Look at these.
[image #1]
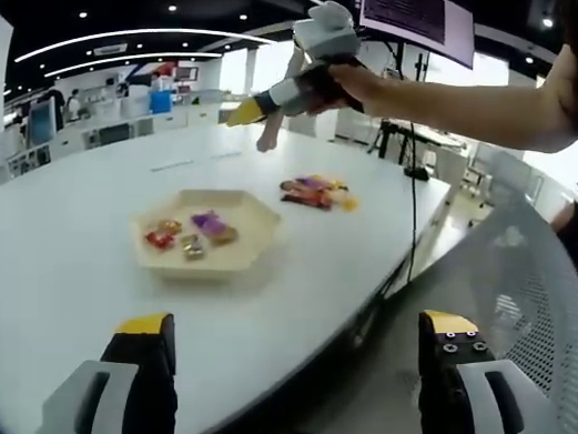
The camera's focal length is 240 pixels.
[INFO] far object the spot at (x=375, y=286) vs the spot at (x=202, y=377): the spot at (x=375, y=286)
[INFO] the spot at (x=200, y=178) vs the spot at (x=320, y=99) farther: the spot at (x=200, y=178)
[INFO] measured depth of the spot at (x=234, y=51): 5.144m
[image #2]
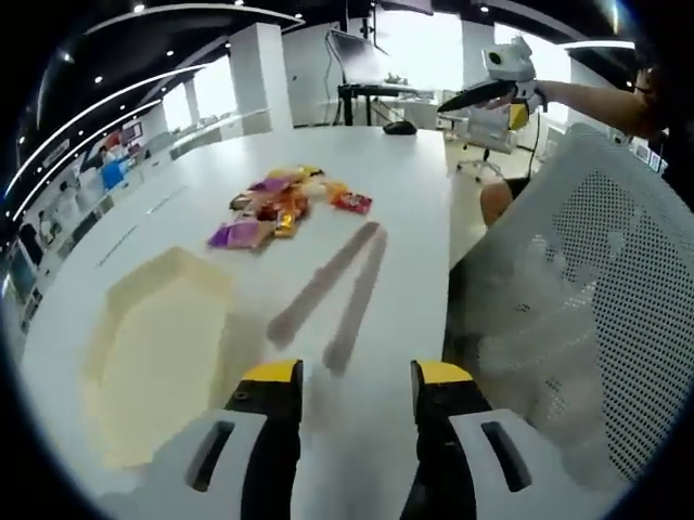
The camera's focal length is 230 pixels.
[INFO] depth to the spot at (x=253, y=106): 3.075m
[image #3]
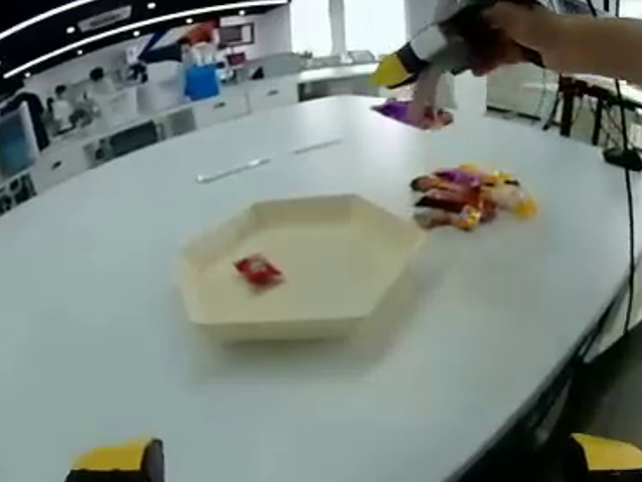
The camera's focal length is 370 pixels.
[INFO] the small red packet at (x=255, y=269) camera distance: 0.311m
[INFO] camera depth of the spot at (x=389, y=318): 0.262m
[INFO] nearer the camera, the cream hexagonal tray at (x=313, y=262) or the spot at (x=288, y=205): the cream hexagonal tray at (x=313, y=262)
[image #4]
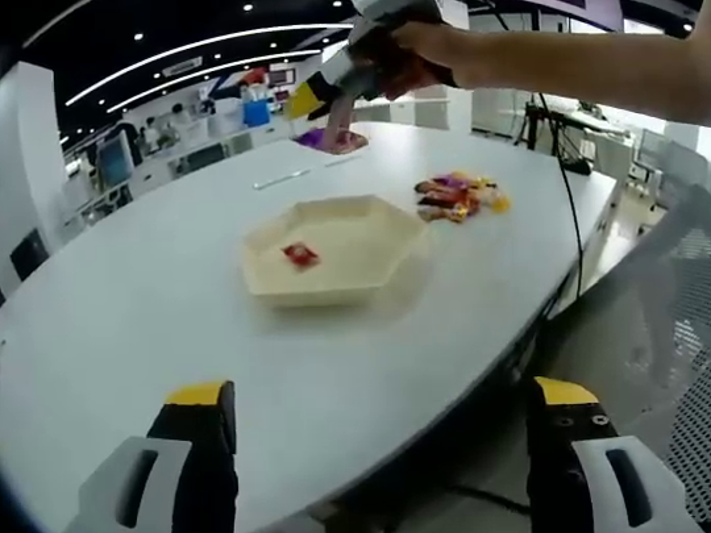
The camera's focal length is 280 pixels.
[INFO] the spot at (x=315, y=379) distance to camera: 0.199m
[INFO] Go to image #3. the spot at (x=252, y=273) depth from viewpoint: 0.309m
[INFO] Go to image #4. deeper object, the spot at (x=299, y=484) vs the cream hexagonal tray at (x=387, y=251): the cream hexagonal tray at (x=387, y=251)
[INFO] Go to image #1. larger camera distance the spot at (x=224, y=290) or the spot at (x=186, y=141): the spot at (x=186, y=141)
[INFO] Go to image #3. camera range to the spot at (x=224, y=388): 0.222m
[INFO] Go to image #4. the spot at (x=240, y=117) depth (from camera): 2.143m
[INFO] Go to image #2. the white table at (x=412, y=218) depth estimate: 0.239m
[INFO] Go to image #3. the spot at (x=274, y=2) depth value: 5.906m
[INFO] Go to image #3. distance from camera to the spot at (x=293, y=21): 6.106m
